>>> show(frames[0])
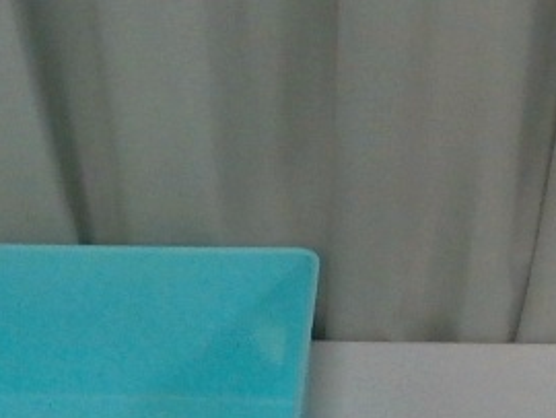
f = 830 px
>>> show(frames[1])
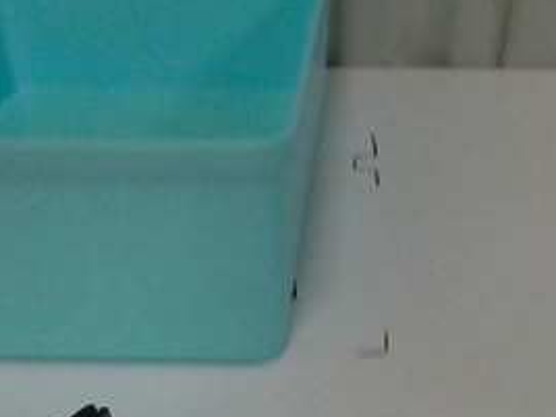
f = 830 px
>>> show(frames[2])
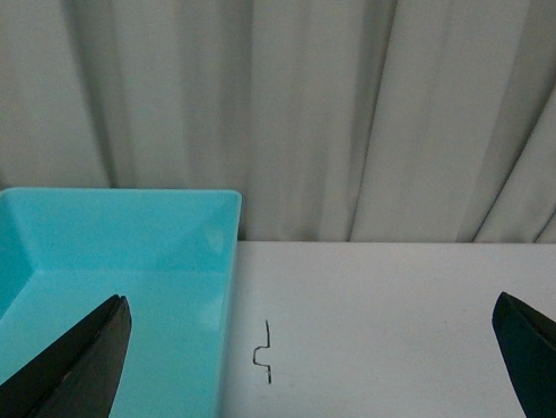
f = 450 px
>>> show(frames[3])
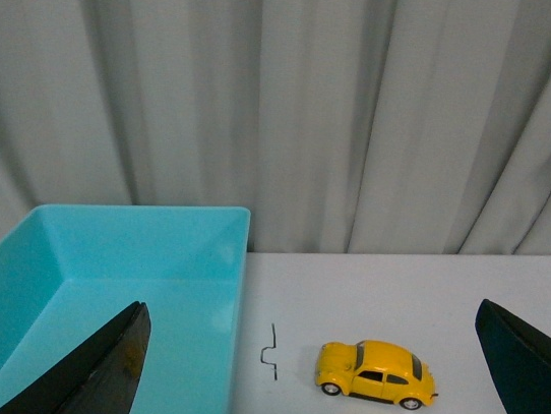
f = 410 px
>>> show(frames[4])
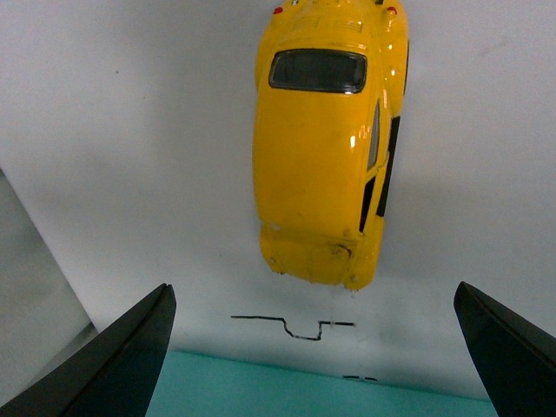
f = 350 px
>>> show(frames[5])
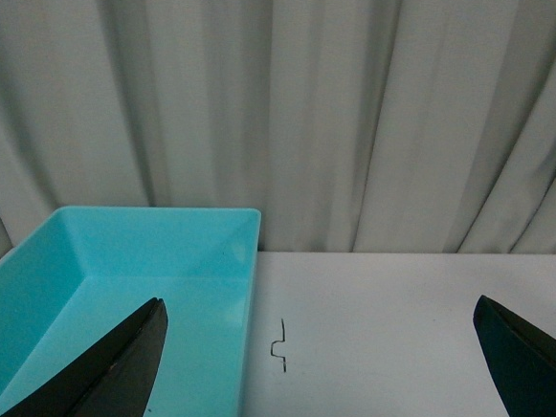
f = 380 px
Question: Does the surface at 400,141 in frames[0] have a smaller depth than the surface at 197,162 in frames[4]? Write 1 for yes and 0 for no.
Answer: 0

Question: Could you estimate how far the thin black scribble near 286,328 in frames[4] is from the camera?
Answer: 7.7 inches.

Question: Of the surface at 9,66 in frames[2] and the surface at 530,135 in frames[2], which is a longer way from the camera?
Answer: The surface at 530,135 in frames[2].

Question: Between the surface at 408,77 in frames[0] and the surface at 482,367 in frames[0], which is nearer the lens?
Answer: The surface at 408,77 in frames[0].

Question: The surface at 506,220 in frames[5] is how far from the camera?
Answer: 20.6 inches.

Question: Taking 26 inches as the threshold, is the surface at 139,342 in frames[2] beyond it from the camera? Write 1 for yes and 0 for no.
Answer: 0

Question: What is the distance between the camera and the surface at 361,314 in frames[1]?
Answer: 15.5 inches.

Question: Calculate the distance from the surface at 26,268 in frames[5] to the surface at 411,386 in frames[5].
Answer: 15.9 inches.

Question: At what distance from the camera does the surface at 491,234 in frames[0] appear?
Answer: 19.6 inches.

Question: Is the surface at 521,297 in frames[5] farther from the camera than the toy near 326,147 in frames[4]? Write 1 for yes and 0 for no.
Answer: 1

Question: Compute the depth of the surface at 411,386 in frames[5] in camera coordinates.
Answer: 14.4 inches.

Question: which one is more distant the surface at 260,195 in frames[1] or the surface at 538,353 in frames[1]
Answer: The surface at 538,353 in frames[1].

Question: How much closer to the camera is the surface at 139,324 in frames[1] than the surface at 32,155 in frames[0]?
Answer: 5.0 inches.

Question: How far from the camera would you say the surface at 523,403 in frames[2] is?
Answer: 3.7 inches.

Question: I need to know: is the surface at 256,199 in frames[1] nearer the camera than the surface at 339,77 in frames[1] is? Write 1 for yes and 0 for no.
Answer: 1

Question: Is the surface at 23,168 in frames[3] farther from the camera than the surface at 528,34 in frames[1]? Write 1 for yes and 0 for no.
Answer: 0

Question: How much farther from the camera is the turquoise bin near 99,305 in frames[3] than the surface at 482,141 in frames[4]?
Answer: 13.1 inches.

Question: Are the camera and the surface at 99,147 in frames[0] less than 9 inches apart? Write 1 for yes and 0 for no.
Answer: 0

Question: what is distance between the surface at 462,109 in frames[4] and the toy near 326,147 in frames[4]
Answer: 2.3 inches.

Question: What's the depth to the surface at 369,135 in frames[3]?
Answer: 18.9 inches.

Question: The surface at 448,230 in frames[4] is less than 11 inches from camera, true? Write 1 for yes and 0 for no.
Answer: 1

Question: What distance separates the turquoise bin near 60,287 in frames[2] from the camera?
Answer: 18.4 inches.

